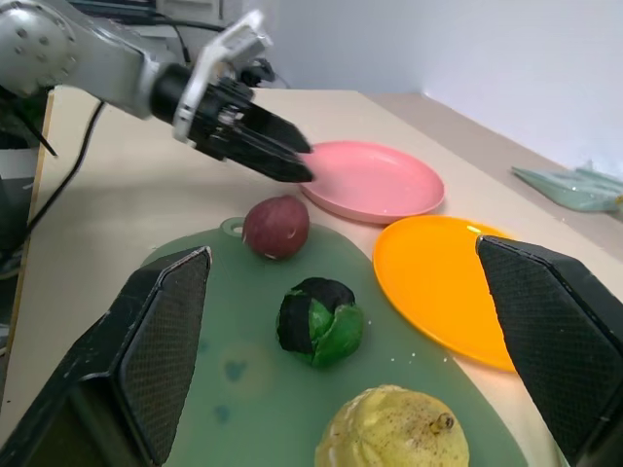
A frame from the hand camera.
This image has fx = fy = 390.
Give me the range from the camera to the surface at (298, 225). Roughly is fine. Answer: Around 33 centimetres.
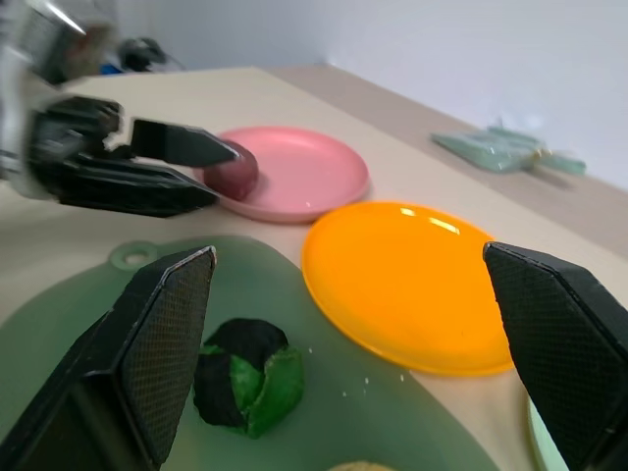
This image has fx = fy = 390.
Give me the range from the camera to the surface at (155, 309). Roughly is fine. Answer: Around 7 centimetres.
